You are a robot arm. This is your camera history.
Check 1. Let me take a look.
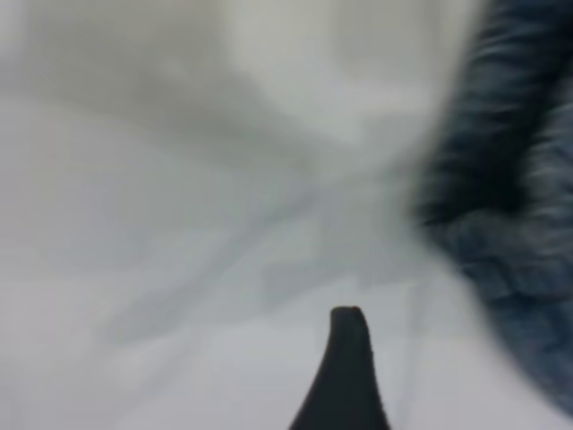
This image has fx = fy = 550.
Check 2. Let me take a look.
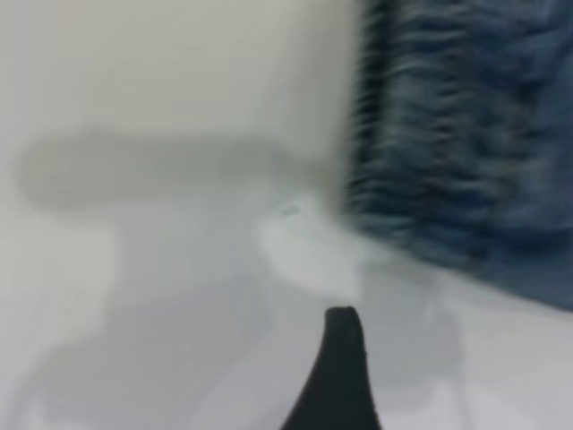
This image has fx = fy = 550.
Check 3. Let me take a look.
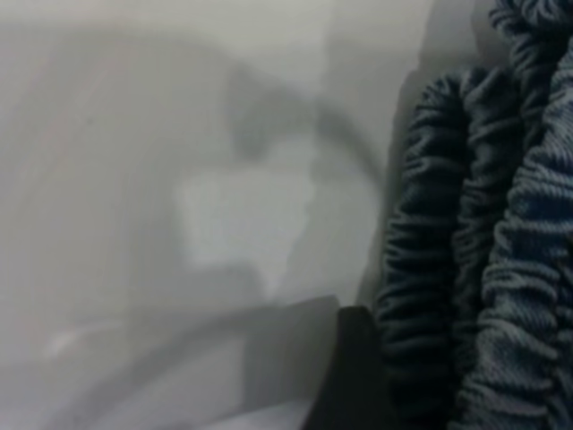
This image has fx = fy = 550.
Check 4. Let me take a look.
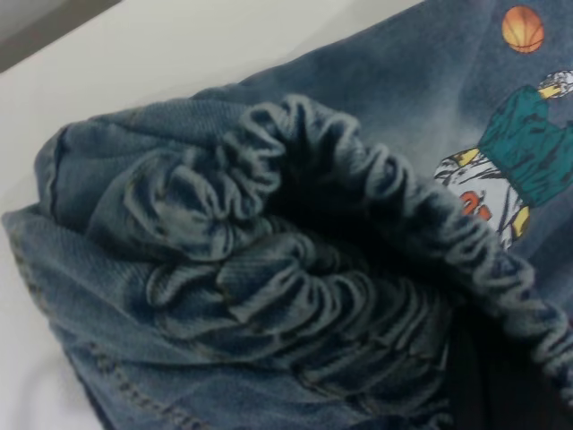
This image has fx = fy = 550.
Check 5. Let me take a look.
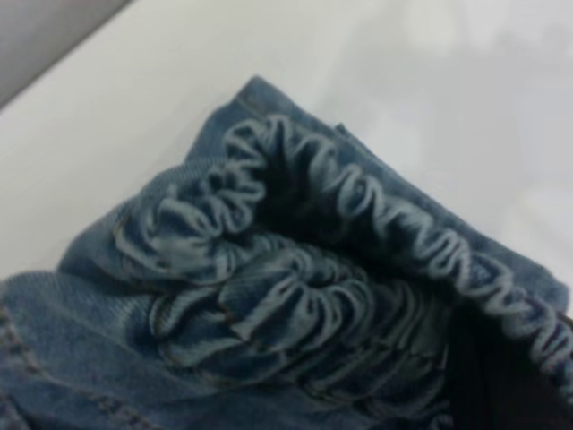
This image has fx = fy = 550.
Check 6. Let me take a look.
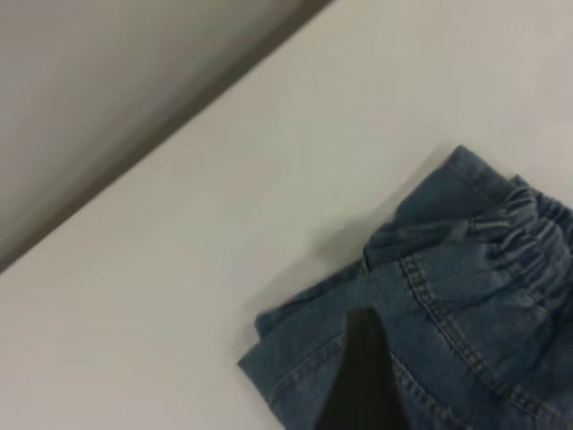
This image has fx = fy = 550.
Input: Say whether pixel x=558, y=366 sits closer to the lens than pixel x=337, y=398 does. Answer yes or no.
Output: No.
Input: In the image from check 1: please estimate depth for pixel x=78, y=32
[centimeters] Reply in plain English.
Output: 21.1 centimetres or so.
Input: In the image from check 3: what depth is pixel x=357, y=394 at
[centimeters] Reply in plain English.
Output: 9.0 centimetres, roughly.
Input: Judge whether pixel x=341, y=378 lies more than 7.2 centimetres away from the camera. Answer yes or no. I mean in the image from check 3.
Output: Yes.
